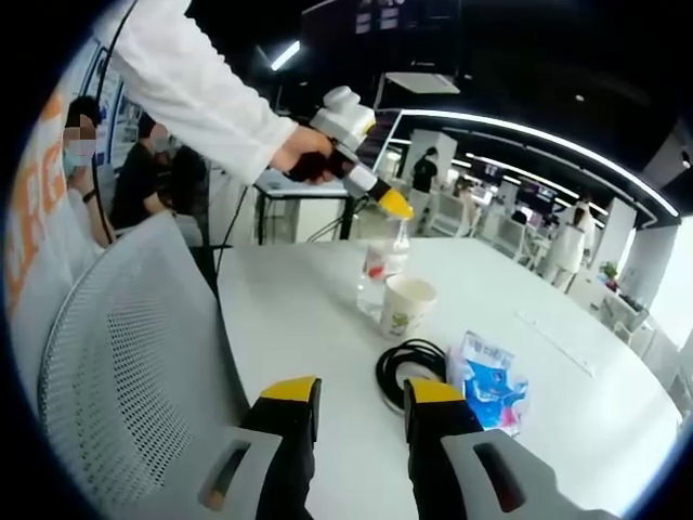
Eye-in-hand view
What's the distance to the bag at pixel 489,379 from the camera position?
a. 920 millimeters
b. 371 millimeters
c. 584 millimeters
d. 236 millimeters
d
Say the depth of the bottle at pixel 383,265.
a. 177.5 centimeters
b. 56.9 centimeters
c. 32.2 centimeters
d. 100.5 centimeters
c
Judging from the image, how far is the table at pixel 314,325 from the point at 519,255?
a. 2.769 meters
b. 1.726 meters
a
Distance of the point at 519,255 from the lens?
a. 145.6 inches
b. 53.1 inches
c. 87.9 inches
c
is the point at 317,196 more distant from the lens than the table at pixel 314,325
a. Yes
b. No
a
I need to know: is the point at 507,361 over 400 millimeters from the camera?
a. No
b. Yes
a
